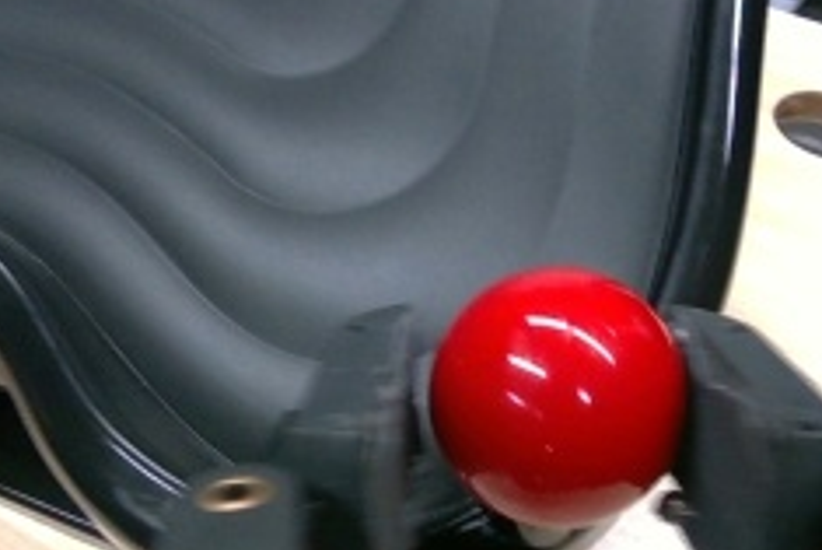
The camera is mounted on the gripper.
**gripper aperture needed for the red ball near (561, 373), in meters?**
0.031

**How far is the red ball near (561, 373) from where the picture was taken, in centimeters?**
9.0

